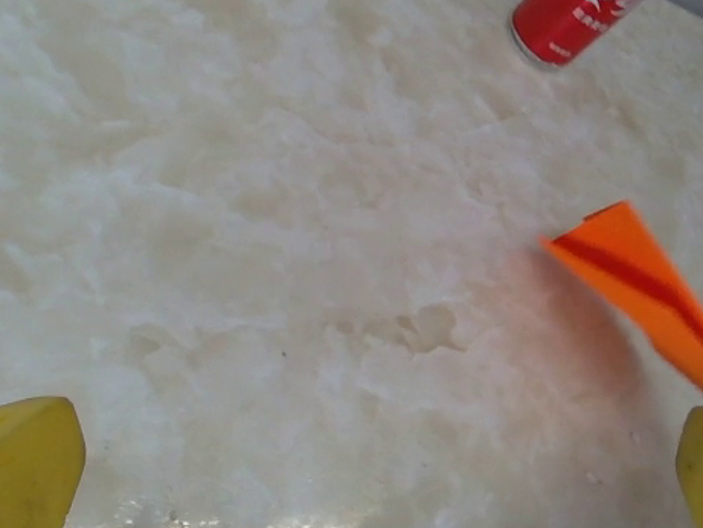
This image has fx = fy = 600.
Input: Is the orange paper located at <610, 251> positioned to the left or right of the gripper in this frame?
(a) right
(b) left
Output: (a) right
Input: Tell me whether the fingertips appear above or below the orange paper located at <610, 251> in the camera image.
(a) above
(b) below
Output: (b) below
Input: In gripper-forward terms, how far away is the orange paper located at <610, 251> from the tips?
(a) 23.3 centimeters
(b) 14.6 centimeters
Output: (a) 23.3 centimeters
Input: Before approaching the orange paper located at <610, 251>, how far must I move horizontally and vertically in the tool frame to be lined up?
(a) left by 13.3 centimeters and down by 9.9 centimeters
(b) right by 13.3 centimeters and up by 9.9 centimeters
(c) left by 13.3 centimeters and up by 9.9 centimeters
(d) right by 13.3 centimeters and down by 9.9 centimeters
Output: (d) right by 13.3 centimeters and down by 9.9 centimeters
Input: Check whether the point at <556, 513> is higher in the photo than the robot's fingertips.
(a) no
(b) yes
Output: (a) no
